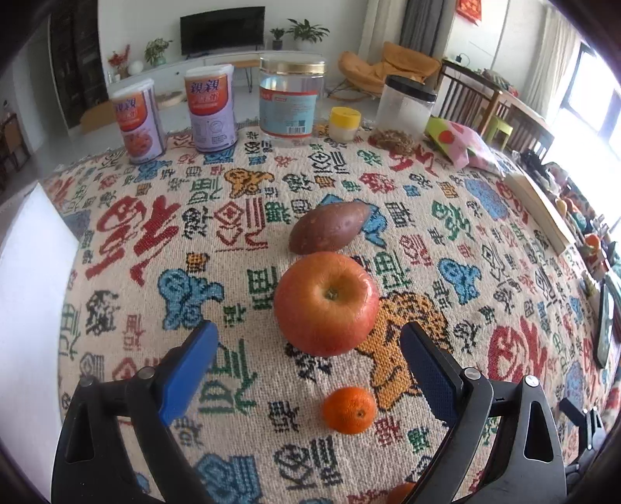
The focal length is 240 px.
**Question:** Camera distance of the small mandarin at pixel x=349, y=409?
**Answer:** ~11.7 cm

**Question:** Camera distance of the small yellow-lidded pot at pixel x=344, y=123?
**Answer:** ~30.6 cm

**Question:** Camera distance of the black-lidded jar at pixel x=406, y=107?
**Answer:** ~28.0 cm

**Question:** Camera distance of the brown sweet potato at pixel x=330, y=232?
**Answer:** ~18.6 cm

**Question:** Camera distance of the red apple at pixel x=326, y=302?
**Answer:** ~12.6 cm

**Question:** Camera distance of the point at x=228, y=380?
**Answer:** ~14.2 cm

